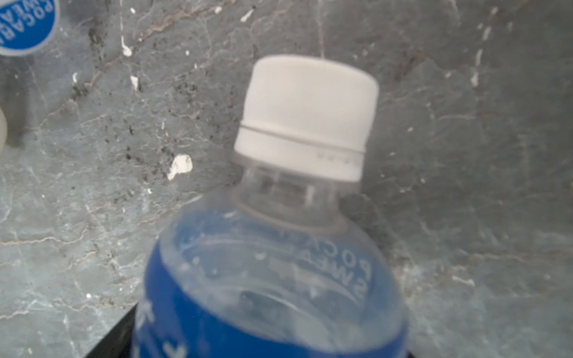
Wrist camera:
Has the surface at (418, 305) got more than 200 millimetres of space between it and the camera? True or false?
false
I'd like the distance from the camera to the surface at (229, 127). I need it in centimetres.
Depth: 9.7 centimetres.
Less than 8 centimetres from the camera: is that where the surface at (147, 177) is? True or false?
false
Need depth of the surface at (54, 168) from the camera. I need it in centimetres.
Around 10.5 centimetres.
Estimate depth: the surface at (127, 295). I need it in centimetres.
Roughly 11.1 centimetres from the viewpoint.
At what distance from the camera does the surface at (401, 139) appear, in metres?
Around 0.094 metres.
